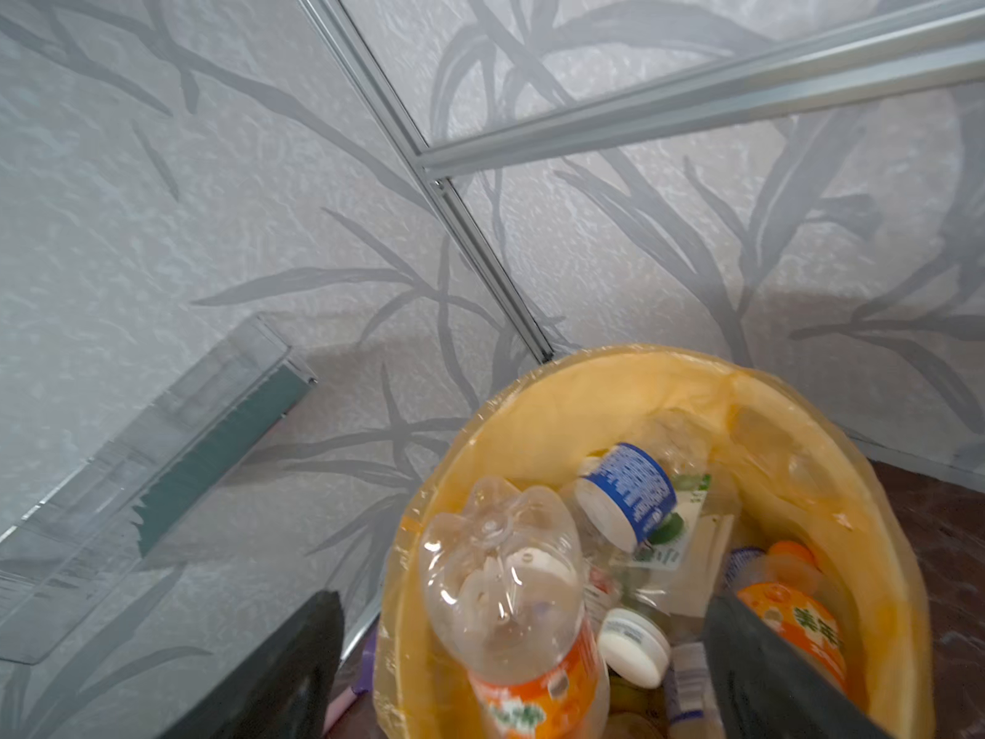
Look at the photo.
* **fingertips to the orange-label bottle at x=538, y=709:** 171 mm
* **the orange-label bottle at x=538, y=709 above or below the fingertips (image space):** below
